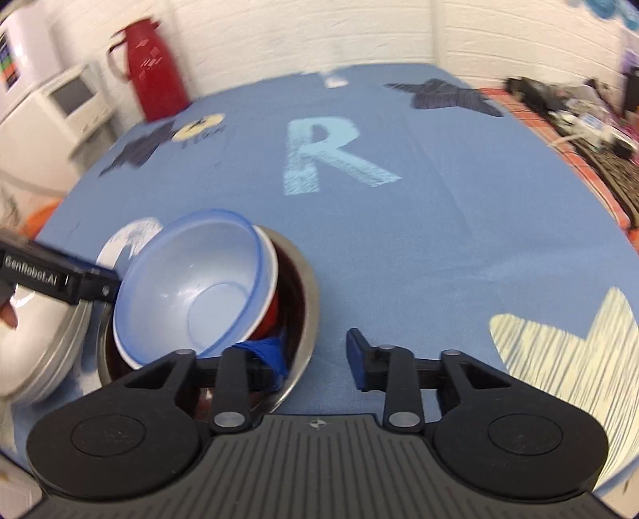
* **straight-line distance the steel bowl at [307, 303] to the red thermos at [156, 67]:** 76.6 cm
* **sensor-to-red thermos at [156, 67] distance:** 54.8 cm
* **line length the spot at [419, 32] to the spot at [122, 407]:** 90.2 cm
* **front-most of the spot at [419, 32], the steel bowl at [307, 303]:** the steel bowl at [307, 303]
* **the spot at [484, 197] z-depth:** 25.1 cm
